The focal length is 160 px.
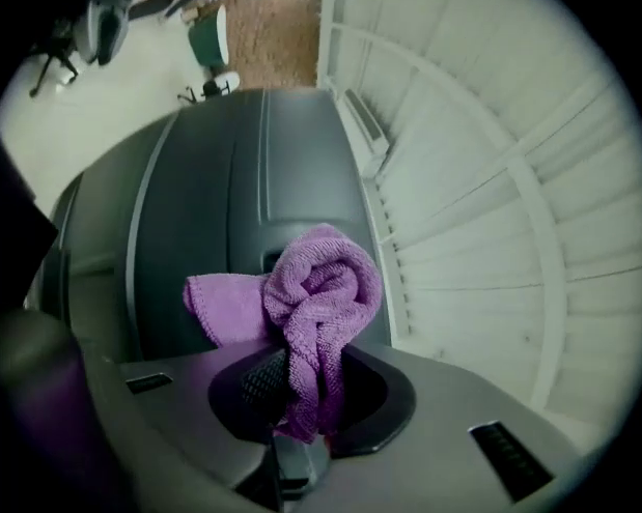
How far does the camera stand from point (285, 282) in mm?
97

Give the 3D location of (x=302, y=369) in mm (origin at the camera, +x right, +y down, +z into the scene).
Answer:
(-10, 65, 78)

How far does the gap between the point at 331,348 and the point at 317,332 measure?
0.040ft

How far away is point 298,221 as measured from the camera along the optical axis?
16.5 centimetres

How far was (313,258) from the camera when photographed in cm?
9.8

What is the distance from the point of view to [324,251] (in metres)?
0.099

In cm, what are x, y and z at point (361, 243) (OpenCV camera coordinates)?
(4.5, -1.5, 17.3)

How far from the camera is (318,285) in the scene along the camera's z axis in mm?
99

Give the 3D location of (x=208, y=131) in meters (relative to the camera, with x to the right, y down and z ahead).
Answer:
(-0.182, -0.205, 0.179)

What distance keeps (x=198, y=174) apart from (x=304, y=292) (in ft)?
0.704

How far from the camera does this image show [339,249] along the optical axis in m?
0.100

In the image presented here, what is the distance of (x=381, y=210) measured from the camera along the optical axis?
2.819 m

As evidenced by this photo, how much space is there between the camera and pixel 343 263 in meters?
0.100

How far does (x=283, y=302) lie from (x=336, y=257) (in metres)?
0.045

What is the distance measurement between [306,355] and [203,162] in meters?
0.260

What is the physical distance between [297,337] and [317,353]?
1.6cm

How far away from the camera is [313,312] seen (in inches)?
3.49

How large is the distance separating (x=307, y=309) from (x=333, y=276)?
26 millimetres
